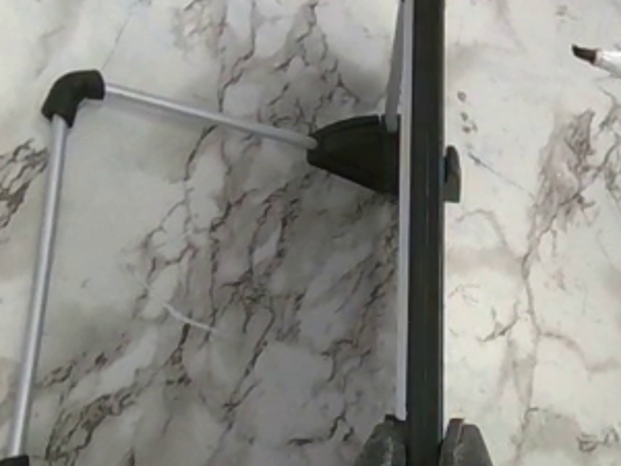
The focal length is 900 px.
> Guess how far pixel (183, 377) is from the lens.
1) 326 millimetres 2) 181 millimetres
1
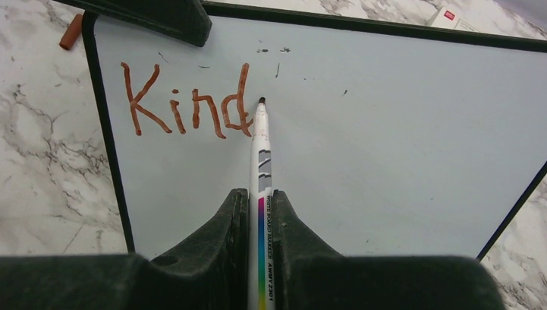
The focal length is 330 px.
> Guess how far pixel (29, 160) is from the lens.
1) 305 millimetres 2) 158 millimetres 3) 82 millimetres
1
